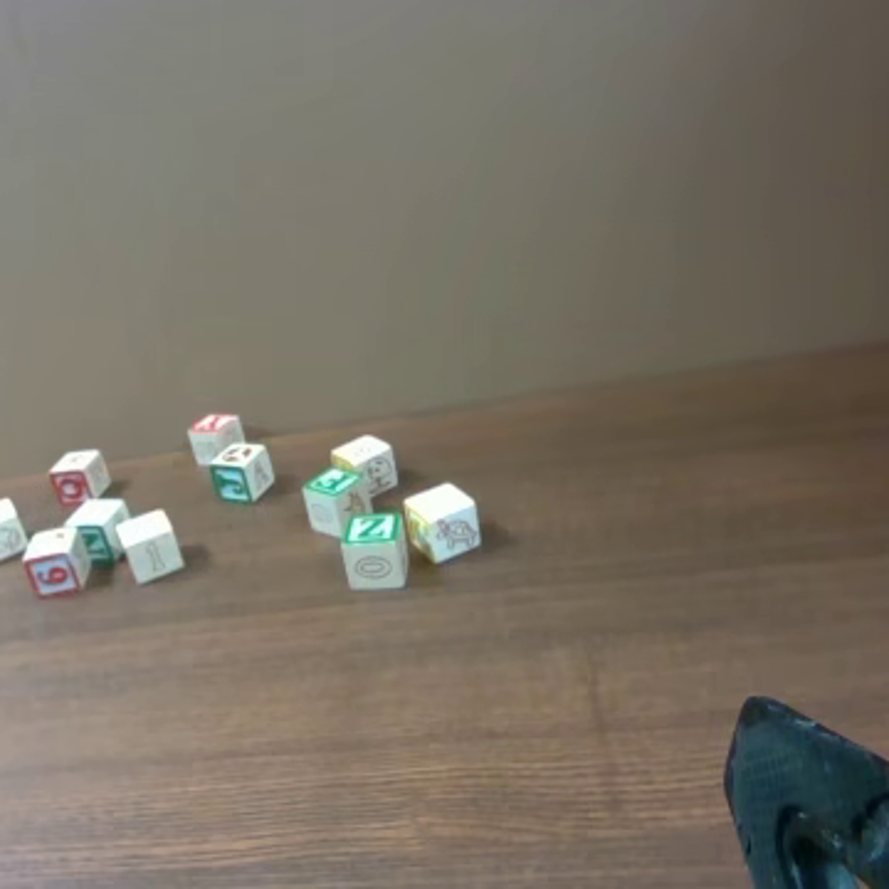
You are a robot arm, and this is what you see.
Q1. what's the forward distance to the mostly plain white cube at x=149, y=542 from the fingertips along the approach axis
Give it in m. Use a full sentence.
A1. Ignoring sideways offset, the mostly plain white cube at x=149, y=542 is ahead of the fingertips along the tool axis by 0.337 meters.

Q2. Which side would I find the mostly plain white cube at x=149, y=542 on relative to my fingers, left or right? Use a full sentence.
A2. Relative to the gripper, the mostly plain white cube at x=149, y=542 is on the left.

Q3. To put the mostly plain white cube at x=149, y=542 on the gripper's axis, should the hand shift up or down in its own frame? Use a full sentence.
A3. For pointing at the mostly plain white cube at x=149, y=542, the required vertical shift in the gripper's frame is down.

